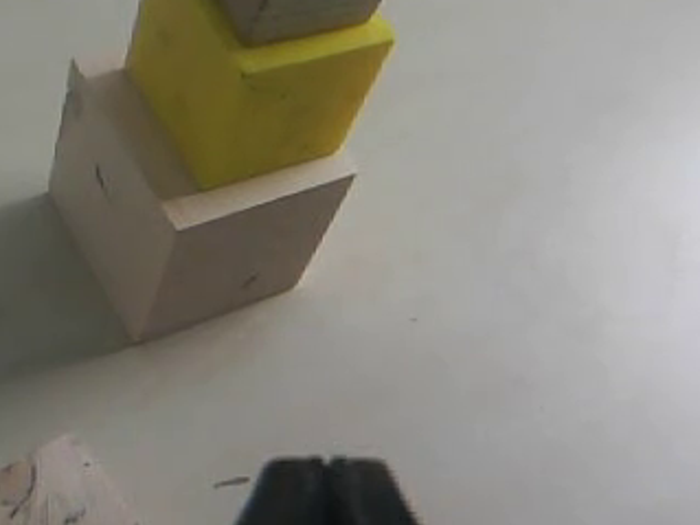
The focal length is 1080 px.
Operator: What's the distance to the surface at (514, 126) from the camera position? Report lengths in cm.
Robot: 56.5
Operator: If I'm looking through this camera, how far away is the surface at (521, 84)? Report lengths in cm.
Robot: 58.6
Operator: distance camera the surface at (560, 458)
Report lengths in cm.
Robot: 45.4
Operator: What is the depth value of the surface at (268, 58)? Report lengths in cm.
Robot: 32.7
